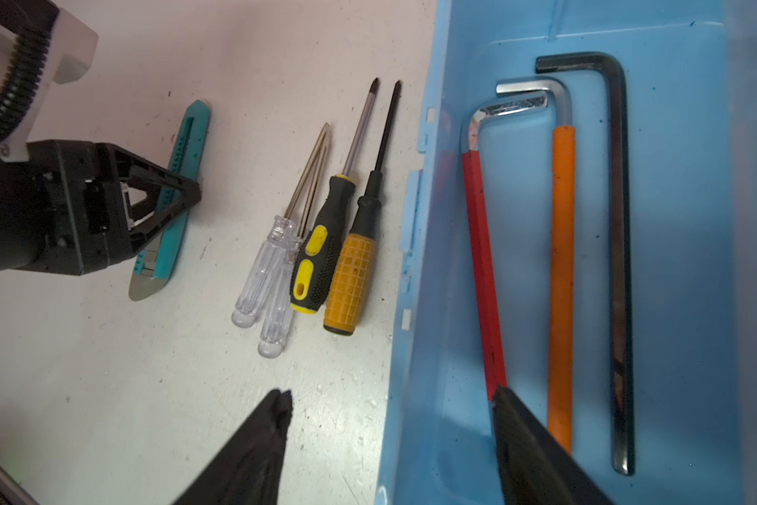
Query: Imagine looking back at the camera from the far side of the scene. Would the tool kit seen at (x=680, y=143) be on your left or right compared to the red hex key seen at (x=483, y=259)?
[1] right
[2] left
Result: 2
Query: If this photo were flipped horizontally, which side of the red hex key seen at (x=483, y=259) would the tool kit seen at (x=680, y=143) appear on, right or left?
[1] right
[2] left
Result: 2
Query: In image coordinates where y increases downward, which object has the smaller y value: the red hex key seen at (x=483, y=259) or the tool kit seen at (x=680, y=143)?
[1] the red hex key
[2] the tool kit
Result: 2
